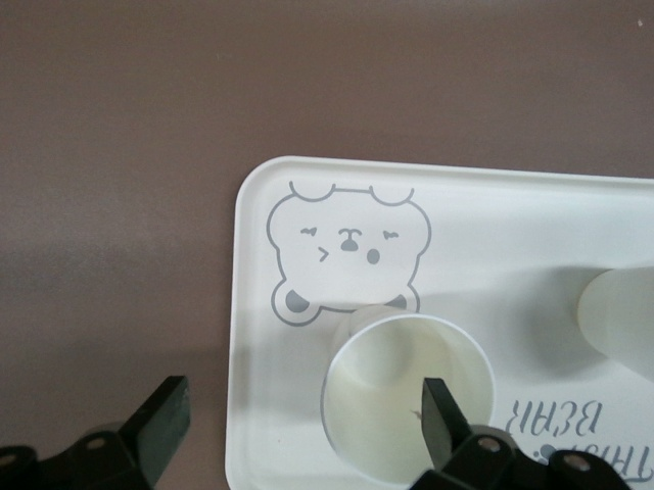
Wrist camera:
The range from the camera to the point at x=411, y=401 is 244 millimetres.
The 3D distance between the point at x=411, y=401 and the point at x=556, y=295 comes to 118 millimetres.
Seen from the camera, the point at x=556, y=295 lies at a depth of 259 millimetres.
The vector from the point at x=475, y=264 to the point at x=498, y=183 has a length of 54 millimetres.
In camera coordinates, the point at x=498, y=183 has a depth of 253 millimetres.
